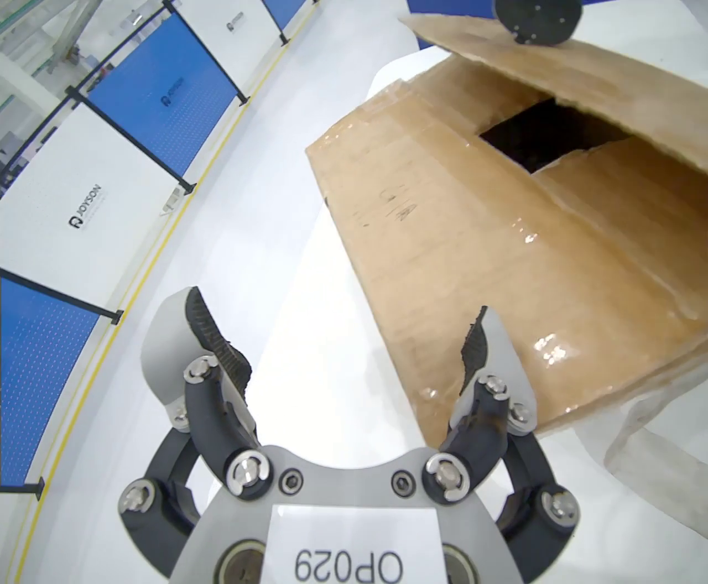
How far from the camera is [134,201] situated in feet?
7.490

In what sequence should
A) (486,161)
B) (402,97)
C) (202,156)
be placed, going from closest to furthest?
(486,161) < (402,97) < (202,156)

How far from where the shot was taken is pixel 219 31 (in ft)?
9.075

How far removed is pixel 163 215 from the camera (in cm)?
251.6

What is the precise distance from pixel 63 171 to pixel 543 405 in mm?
2977

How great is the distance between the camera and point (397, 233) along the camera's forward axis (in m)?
0.154

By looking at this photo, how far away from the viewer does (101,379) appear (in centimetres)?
192.9

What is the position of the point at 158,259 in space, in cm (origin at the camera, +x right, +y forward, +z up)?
(-170.0, 238.3, 34.9)

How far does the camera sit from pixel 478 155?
162 millimetres

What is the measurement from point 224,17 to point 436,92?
13.885 feet

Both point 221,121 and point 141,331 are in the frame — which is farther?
point 221,121

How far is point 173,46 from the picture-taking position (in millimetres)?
2389

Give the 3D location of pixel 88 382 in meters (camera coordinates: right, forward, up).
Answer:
(-2.067, 2.020, -0.687)

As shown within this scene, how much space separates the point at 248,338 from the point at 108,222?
1886mm

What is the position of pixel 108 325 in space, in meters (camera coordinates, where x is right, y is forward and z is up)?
(-2.018, 2.187, -0.239)

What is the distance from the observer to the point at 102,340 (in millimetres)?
2151

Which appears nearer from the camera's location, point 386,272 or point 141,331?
point 386,272

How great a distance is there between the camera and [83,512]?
1381mm

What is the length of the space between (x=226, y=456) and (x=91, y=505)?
226.5 centimetres

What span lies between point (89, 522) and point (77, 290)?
162.6cm

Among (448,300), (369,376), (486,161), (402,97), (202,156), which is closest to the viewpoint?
(448,300)

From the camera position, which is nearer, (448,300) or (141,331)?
(448,300)

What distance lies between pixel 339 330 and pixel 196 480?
123.7 centimetres
